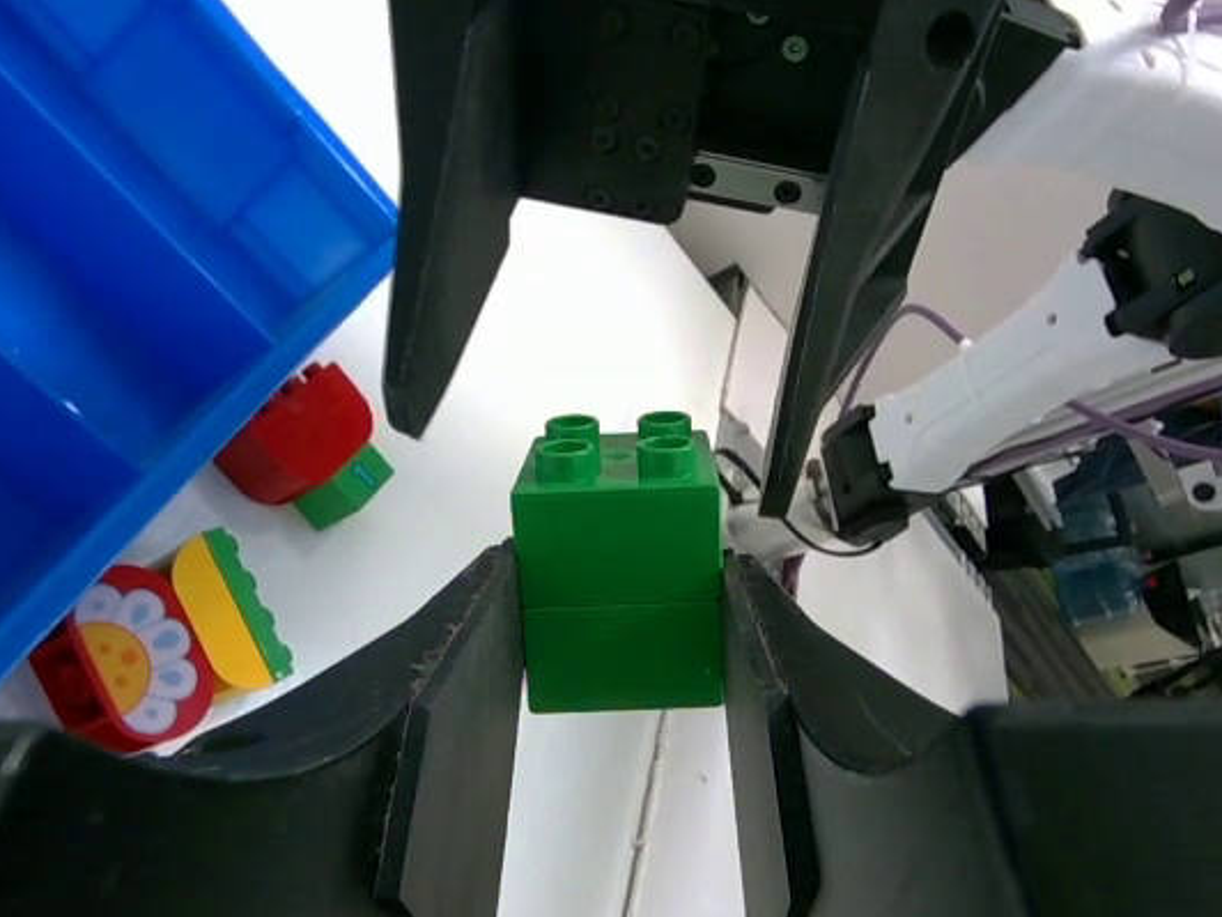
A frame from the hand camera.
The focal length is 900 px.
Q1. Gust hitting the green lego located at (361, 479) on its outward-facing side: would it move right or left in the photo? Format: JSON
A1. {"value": "right"}

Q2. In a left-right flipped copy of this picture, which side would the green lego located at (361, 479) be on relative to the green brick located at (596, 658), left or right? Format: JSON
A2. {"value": "right"}

